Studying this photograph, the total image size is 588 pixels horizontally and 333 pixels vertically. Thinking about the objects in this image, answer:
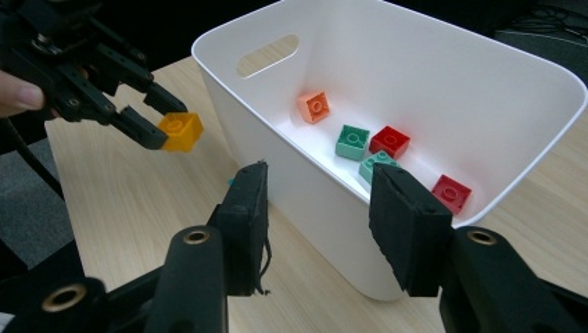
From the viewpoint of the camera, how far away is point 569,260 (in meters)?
0.268

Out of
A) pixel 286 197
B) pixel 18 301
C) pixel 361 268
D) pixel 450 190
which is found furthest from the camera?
pixel 18 301

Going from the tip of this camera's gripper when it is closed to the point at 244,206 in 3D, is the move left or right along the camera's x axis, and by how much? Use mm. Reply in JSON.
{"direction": "left", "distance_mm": 21}

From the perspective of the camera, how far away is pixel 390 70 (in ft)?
1.053

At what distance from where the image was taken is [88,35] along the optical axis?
0.242 metres

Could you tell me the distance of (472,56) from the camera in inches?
9.77

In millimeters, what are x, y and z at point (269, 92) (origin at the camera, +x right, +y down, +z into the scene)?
(-28, -87, 358)

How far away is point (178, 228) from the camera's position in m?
0.314

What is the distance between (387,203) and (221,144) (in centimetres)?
32.7

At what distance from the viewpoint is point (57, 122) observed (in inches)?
17.30

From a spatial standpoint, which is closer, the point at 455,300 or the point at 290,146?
the point at 455,300

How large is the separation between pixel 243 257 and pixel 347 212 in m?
0.109

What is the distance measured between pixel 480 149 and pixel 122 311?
30.4 cm

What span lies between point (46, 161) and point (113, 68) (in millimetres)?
1308

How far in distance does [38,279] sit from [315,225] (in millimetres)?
362

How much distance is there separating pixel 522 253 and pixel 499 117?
129mm

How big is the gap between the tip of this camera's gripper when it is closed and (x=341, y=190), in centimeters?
5.2

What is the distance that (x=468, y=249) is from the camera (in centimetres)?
6.3

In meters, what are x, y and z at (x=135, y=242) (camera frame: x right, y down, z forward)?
(-0.162, 0.078, 0.307)

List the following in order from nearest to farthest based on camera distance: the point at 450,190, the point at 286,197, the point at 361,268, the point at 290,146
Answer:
1. the point at 290,146
2. the point at 361,268
3. the point at 286,197
4. the point at 450,190

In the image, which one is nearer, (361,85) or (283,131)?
(361,85)

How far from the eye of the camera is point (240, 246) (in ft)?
0.239

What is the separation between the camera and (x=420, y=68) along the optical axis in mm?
292

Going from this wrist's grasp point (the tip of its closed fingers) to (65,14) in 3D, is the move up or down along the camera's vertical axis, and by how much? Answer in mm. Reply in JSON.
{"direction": "up", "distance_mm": 109}

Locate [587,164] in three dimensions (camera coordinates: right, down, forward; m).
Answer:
(0.326, -0.002, 0.333)

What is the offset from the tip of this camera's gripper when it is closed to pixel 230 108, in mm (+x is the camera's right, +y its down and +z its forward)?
(-58, -51, 123)
